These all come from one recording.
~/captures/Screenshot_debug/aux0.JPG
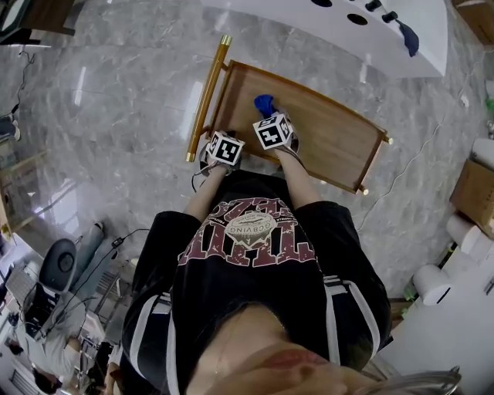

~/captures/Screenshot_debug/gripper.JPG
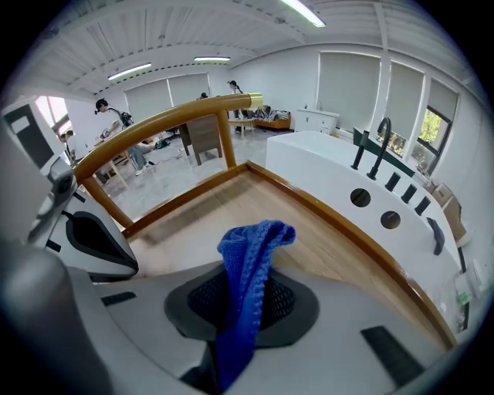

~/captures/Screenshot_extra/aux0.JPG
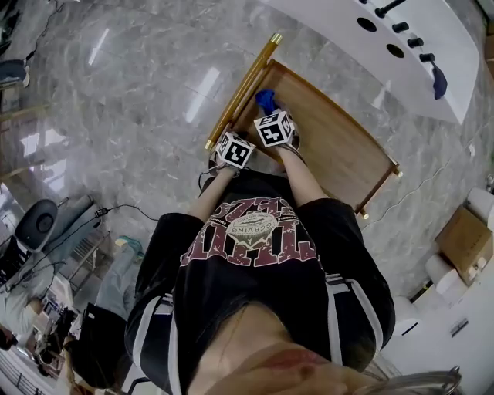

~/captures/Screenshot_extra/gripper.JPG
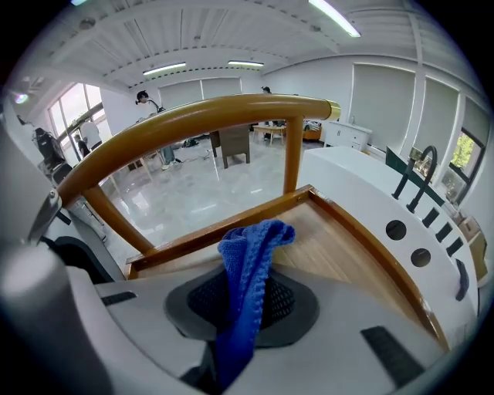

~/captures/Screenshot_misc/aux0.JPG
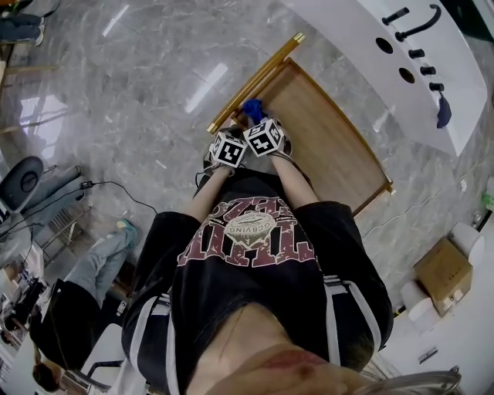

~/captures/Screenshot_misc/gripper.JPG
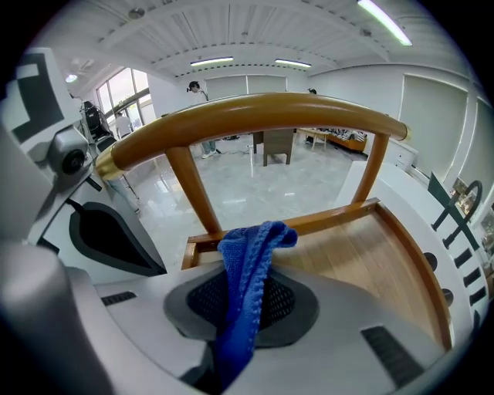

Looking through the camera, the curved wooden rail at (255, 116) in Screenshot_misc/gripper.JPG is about 7 cm away.
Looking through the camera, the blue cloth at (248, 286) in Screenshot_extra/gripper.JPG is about 7 cm away.
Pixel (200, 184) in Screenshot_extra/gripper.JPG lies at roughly 153 cm from the camera.
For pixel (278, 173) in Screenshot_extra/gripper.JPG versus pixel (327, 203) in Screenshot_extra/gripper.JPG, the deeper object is pixel (278, 173) in Screenshot_extra/gripper.JPG.
